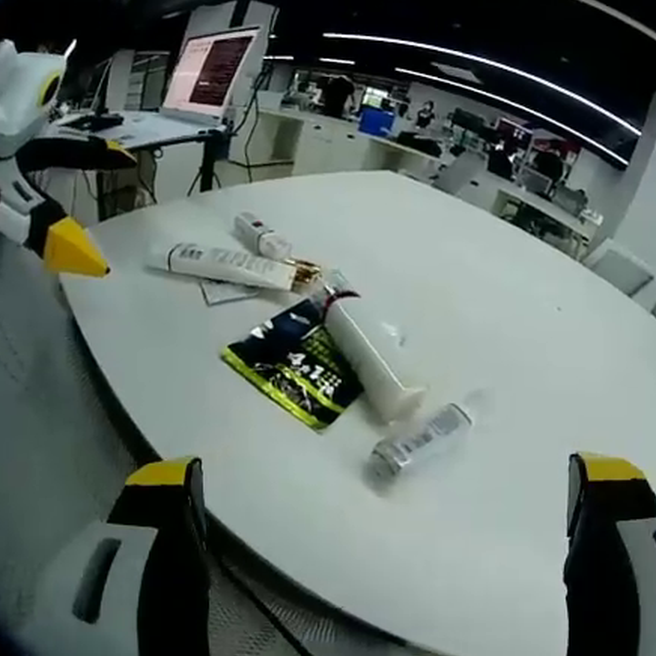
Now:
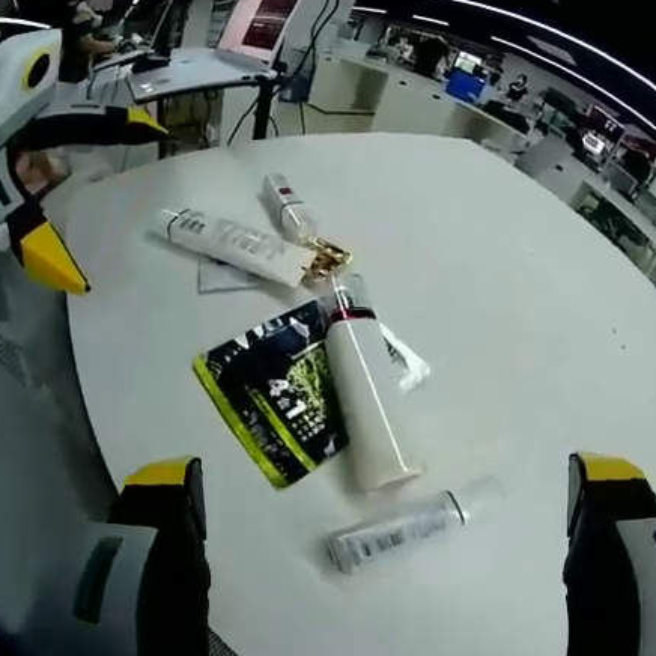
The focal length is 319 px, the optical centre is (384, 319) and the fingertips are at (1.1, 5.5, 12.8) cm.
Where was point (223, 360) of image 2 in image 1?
[244, 348]
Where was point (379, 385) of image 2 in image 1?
[378, 337]
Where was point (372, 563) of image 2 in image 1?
[411, 463]
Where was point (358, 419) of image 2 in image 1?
[367, 364]
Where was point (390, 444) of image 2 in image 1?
[398, 372]
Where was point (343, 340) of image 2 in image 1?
[339, 315]
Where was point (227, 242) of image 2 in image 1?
[225, 263]
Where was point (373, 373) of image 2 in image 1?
[371, 330]
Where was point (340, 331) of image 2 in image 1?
[335, 310]
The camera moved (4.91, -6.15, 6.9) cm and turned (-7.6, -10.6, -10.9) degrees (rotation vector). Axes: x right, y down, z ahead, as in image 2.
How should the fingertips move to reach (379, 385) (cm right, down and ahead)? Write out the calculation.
Match in image 1: (378, 337)
Lens distortion: small
Without the rotation = (378, 337) rotated by (7.6, 10.6, 10.9) degrees = (438, 299)
Disparity in y = 299 - 385 = -86 px
Pixels from centre = 299 - 319 = -20 px
Depth = (focal length * move down - pixels from centre * move ahead) / disparity = (319 * (-6.15) - (-20) * 6.9) / (-86) = (-1961.85 - (-138)) / (-86) = -1823.85 / (-86) = 21.2 cm
Right of the camera = (x - centre x) * depth / focal length = (379 - 384) * 21.2 / 319 = -0.3 cm
Down from the camera = (y - centre y) * depth / focal length = (385 - 319) * 21.2 / 319 = 4.4 cm
From the fingertips = (right, down, depth) - fingertips = (-0.3, 4.4, 21.2) - (1.1, 5.5, 12.8) = (-1.4, -1.1, 8.4) cm
Between the fingers? no
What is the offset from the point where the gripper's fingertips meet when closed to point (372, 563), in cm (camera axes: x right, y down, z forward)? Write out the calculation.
Match in image 1: (411, 463)
Lens distortion: too large to triangulate
Depth by eye: about 14.0 cm
Right of the camera: about -0.7 cm
Down from the camera: about 13.7 cm
From the fingertips = (right, down, depth) - fingertips = (-0.7, 13.7, 14.0) - (1.1, 5.5, 12.8) = (-1.8, 8.2, 1.2) cm
Between the fingers? no
